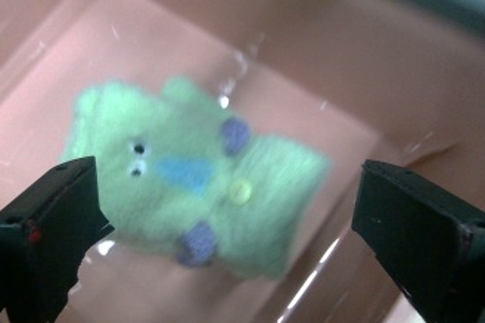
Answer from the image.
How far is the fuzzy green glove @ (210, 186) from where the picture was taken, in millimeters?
Approximately 136 millimeters.
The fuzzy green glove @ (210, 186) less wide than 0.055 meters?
No.
